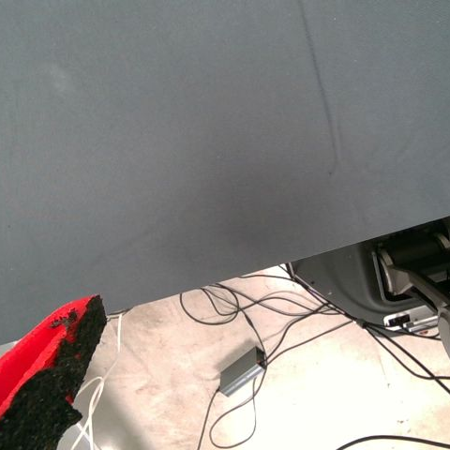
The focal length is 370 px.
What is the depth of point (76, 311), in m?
0.085
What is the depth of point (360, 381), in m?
1.730
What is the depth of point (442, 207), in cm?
30.8
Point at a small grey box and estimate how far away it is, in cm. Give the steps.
Pixel: (250, 365)
Endpoints: (234, 361), (249, 381)
Span in pixels = √((249 - 234)² + (381 - 361)²) = 25 px
Actual span ≈ 10.8 cm
Distance = focal length × actual span / span in pixels = 370 × 10.8 / 25 = 159.8 cm
